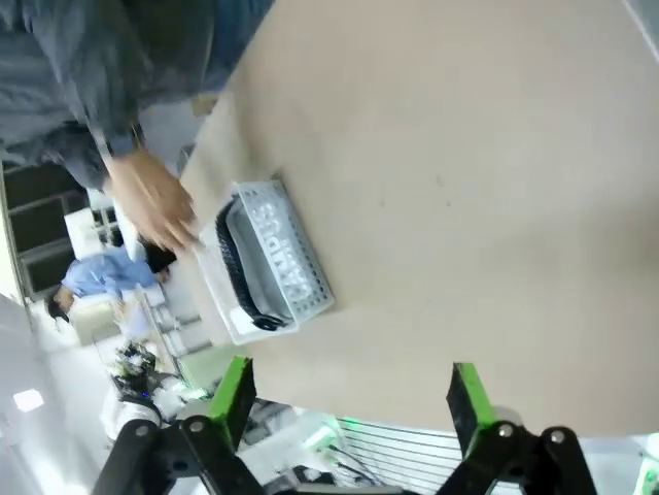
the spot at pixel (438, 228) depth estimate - 32 cm
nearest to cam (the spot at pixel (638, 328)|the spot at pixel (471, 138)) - The spot at pixel (638, 328)
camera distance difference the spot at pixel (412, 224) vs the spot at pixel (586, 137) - 15 cm
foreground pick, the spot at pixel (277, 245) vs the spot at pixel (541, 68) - The spot at pixel (541, 68)
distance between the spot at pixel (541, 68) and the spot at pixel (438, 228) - 16 cm
